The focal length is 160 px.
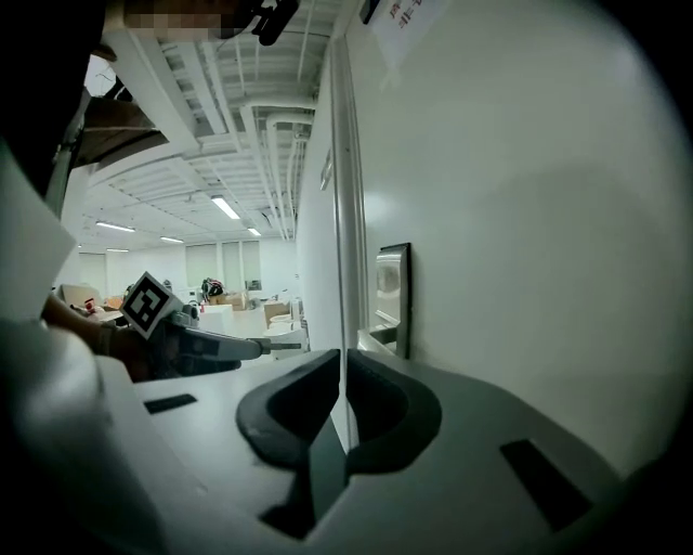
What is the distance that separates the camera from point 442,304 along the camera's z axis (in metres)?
0.153

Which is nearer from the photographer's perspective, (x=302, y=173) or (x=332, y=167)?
(x=332, y=167)

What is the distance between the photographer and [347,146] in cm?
33.5

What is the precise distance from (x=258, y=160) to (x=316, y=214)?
1.230 m

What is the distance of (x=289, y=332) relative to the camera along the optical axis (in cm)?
220.1

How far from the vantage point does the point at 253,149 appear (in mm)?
1181

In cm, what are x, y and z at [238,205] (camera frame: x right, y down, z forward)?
(-215.9, -137.7, 282.4)

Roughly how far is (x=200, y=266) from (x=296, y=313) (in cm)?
457.0

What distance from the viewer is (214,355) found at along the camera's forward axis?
15.6cm

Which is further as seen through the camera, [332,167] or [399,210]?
[332,167]

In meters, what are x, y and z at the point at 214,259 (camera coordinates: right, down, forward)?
(-4.598, -0.495, 4.856)

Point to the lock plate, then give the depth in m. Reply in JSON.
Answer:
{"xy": [392, 298], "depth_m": 0.220}

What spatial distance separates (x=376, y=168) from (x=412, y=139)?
9.8cm

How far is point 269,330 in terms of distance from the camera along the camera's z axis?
2.325 metres

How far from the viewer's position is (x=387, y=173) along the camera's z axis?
0.226 m

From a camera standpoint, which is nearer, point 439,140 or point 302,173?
point 439,140

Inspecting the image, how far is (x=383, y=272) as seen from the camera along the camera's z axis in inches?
9.38

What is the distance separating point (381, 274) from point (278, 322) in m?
2.855
